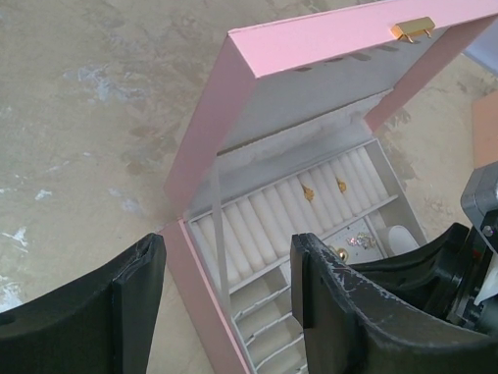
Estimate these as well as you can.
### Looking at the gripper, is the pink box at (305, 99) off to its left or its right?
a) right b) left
a) right

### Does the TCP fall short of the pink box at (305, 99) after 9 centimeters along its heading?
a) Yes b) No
a) Yes

